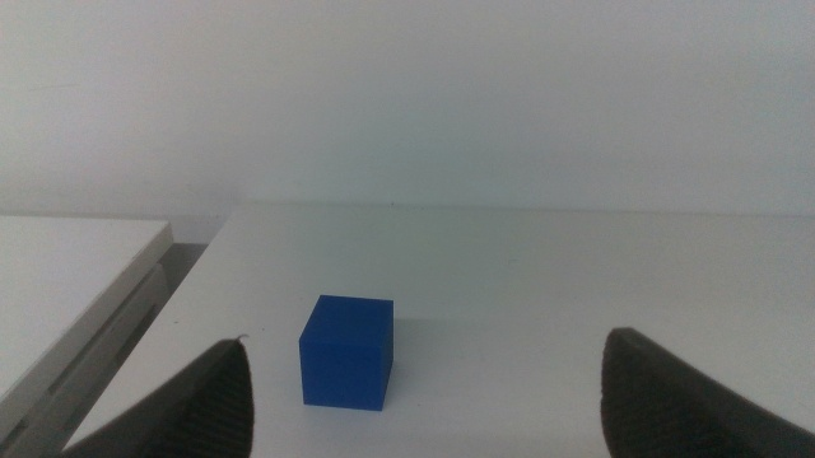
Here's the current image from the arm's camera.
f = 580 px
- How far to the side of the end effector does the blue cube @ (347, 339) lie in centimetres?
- 4.1 cm left
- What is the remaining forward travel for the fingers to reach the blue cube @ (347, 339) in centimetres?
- 19.6 cm
